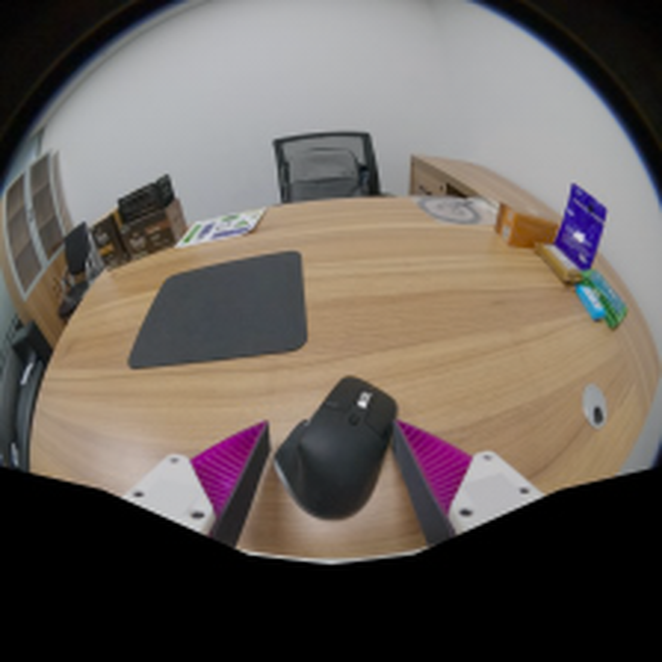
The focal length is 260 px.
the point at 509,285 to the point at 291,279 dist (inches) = 13.3
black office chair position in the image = 326,161
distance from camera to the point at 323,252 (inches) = 16.0
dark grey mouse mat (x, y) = 223,305
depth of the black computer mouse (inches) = 6.4
